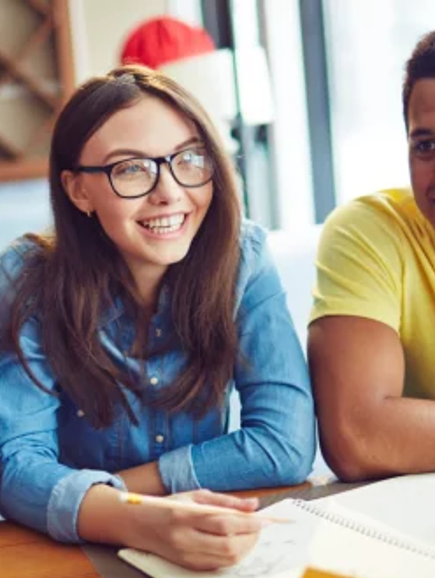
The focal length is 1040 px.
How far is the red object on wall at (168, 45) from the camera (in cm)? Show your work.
Opposite edges: (119, 60), (209, 34)
True span ≈ 23.4 cm
Span in the image = sqrt((209 - 119)^2 + (60 - 34)^2) = 94 px
Distance = focal length * true span / span in the image = 1040 * 23.4 / 94 = 258.9 cm
